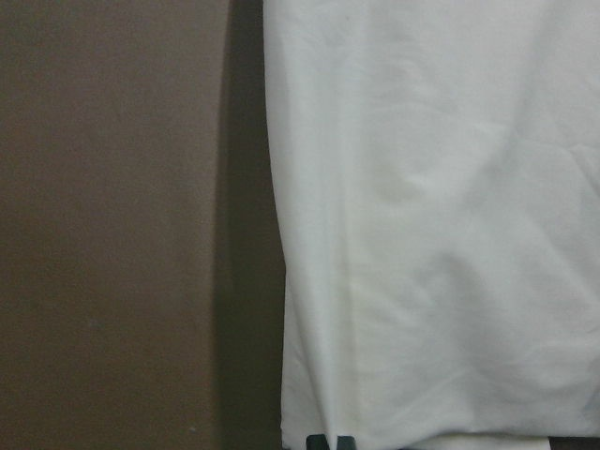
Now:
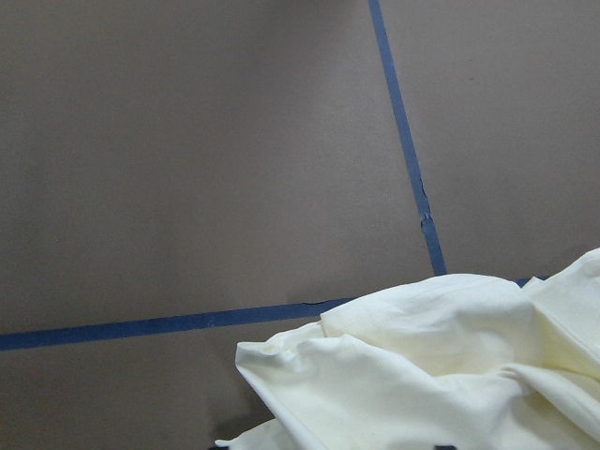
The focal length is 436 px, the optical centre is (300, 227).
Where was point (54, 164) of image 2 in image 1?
out of view
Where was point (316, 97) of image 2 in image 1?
out of view
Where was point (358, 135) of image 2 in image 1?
out of view
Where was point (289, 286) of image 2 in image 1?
out of view
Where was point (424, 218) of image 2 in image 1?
out of view
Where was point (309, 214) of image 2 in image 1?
out of view
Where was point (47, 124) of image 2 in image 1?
out of view
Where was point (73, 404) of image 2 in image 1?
out of view
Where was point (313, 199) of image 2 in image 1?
out of view
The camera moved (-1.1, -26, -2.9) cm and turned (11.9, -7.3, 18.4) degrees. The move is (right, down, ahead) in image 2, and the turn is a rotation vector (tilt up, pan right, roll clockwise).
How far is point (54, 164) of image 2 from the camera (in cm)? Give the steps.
Same point in image 1: out of view, so can't triangulate
Estimated depth ≈ 31.6 cm
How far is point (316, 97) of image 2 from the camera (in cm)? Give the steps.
Same point in image 1: out of view, so can't triangulate
Estimated depth ≈ 36.1 cm
